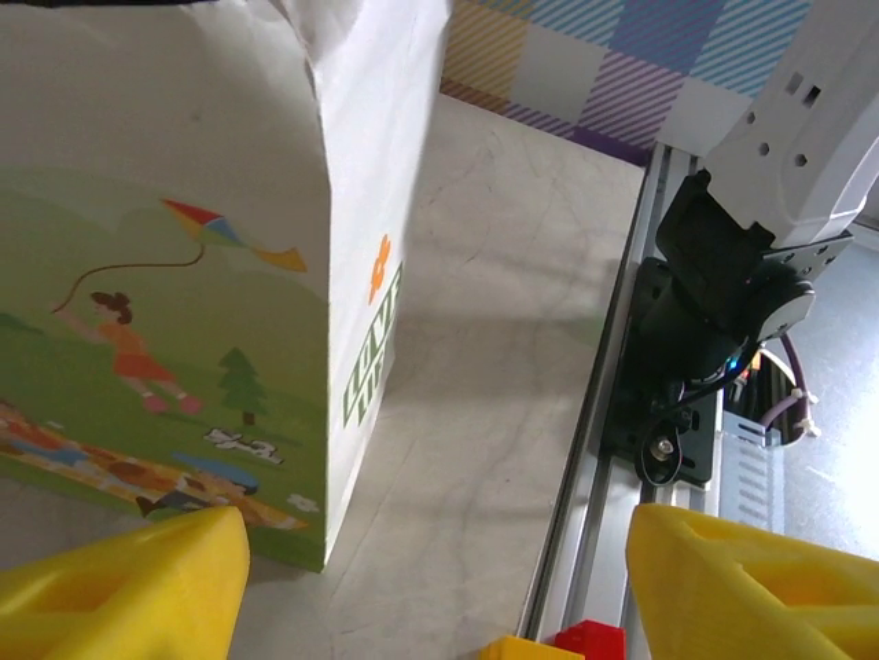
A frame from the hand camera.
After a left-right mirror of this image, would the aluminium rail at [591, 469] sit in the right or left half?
Left
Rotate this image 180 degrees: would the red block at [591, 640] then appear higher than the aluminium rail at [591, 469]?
Yes
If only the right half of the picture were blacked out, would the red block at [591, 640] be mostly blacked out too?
Yes
